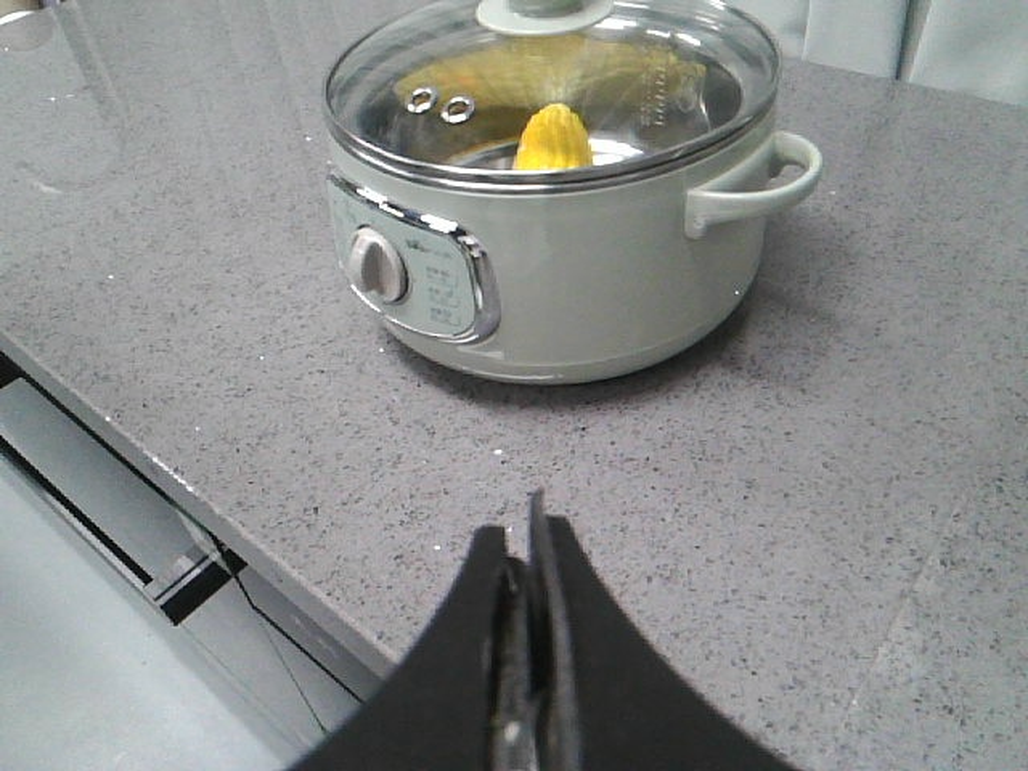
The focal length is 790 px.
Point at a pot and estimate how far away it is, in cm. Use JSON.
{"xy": [551, 199], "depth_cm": 33.8}
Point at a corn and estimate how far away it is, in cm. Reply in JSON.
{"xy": [554, 140], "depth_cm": 46.7}
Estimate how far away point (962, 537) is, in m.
0.352
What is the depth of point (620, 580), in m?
0.350
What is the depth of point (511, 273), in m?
0.362
